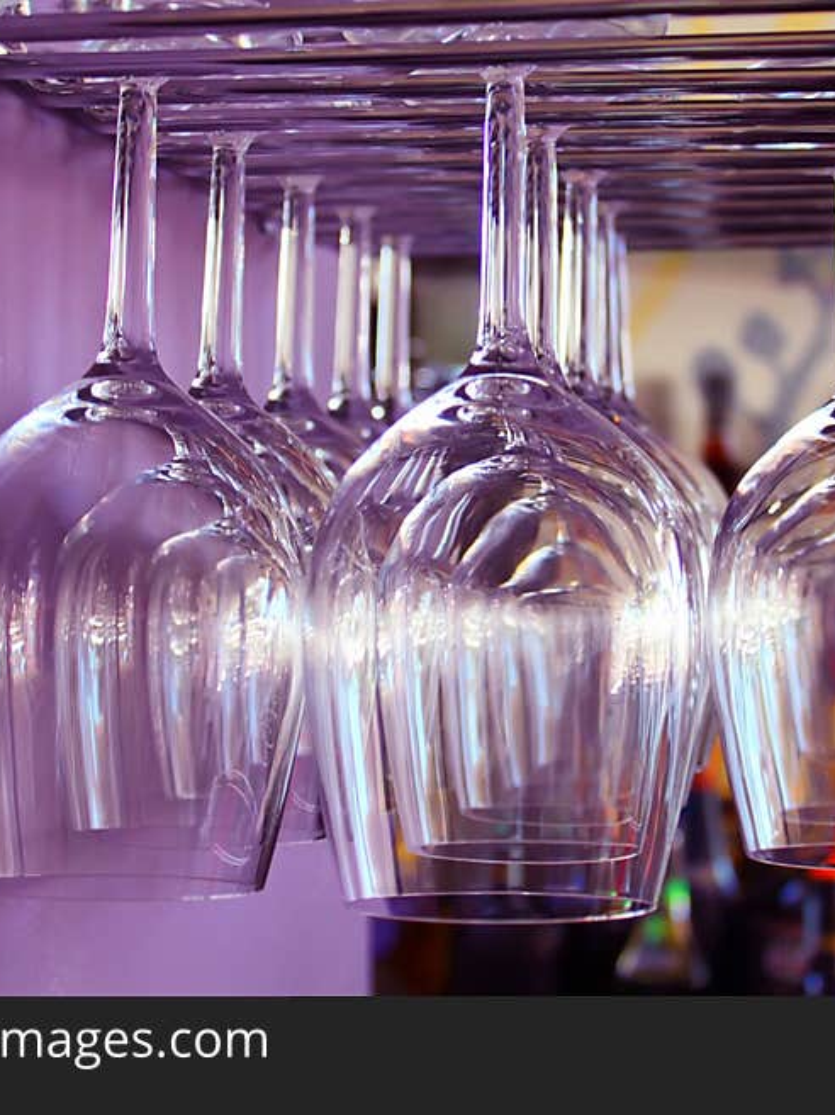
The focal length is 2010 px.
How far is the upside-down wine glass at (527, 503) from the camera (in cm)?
46.7
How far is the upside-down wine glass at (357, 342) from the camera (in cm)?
75.9
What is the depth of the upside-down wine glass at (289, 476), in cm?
60.1
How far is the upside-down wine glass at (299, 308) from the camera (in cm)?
68.9
